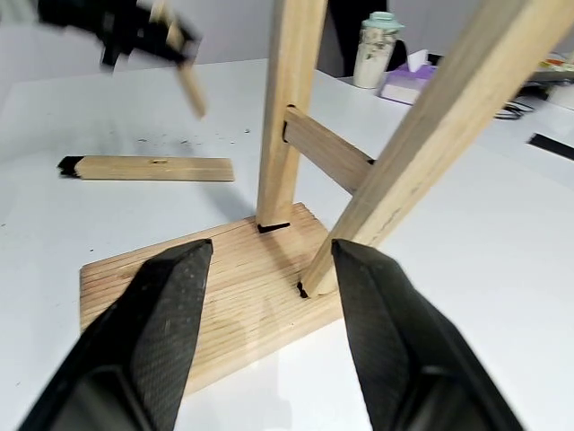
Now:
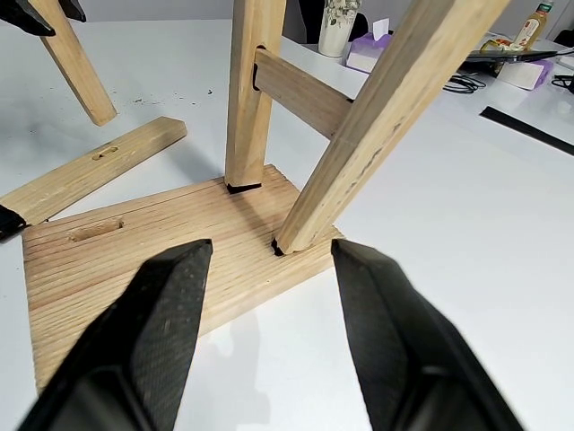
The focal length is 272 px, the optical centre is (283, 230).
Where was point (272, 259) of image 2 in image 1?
[297, 301]
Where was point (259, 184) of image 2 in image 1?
[288, 223]
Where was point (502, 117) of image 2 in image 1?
[552, 144]
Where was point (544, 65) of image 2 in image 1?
out of view
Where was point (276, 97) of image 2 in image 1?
[303, 151]
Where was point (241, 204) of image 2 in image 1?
[270, 243]
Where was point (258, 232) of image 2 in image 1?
[285, 272]
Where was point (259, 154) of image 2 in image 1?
[288, 197]
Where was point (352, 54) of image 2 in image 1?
[387, 85]
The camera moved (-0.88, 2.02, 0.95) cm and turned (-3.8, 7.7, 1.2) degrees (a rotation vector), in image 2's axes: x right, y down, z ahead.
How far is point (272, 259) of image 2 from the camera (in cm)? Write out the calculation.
In image 1: (297, 301)
Lens distortion: small
Corrected for the turn = (297, 301) rotated by (3.8, -7.7, -1.2) degrees = (262, 282)
Shift in y = 282 - 259 = 23 px
Pixels from centre = 282 - 230 = 52 px
Depth = (focal length × move down - pixels from centre × move ahead) / shift = (272 × 2.02 - 52 × 0.95) / 23 = (549.44 - 49.4) / 23 = 500.04 / 23 = 21.7 cm
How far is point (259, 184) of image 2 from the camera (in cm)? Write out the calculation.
In image 1: (288, 223)
Lens distortion: small
Corrected for the turn = (288, 223) rotated by (3.8, -7.7, -1.2) degrees = (251, 205)
Shift in y = 205 - 184 = 21 px
Pixels from centre = 205 - 230 = -25 px
Depth = (focal length × move down - pixels from centre × move ahead) / shift = (272 × 2.02 - (-25) × 0.95) / 21 = (549.44 - (-23.75)) / 21 = 573.19 / 21 = 27.3 cm
